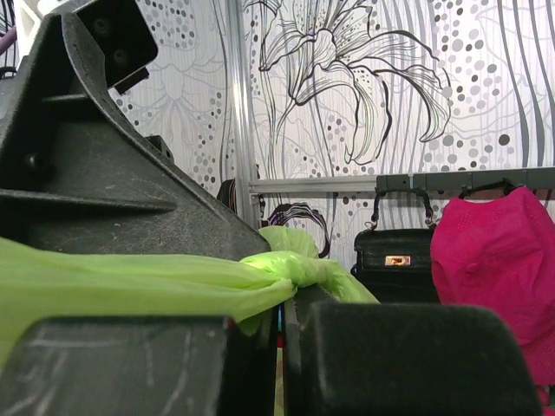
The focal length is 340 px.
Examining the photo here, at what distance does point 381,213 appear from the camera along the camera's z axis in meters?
0.655

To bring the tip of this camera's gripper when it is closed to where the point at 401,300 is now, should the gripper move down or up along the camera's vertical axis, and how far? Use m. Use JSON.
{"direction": "down", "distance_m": 0.137}

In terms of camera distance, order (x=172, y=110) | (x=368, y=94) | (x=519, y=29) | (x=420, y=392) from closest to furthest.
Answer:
(x=420, y=392) → (x=519, y=29) → (x=368, y=94) → (x=172, y=110)

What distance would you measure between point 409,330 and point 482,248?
0.448 meters

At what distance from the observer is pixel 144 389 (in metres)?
0.030

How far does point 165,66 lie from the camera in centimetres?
73.0

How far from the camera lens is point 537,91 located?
48.2 cm

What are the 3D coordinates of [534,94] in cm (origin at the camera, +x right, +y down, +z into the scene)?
(37.2, -17.2, 48.4)

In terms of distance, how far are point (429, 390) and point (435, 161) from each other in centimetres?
62.9

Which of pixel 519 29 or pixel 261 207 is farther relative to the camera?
pixel 261 207

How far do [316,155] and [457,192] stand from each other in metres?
0.316

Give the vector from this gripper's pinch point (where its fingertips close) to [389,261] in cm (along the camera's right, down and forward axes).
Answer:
(19.3, 6.6, 43.6)

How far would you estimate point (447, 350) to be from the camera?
0.105 feet

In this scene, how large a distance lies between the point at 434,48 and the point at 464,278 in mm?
387

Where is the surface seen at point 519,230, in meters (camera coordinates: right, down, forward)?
(0.288, 0.021, 0.398)

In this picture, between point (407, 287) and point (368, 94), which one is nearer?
point (407, 287)

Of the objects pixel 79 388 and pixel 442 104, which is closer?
pixel 79 388

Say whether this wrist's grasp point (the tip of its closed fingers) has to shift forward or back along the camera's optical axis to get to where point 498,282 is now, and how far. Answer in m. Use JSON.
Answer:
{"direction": "forward", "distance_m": 0.275}

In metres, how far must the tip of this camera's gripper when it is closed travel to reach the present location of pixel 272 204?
0.726

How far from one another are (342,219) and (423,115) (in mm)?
265

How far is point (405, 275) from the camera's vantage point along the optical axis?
1.867ft

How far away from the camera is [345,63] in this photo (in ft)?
2.225

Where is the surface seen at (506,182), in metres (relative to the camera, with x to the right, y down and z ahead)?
(0.315, -0.042, 0.462)

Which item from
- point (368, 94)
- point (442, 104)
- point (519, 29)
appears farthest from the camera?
point (368, 94)

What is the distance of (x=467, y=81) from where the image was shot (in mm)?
538

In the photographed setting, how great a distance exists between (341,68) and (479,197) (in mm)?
367

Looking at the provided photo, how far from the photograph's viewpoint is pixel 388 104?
631 mm
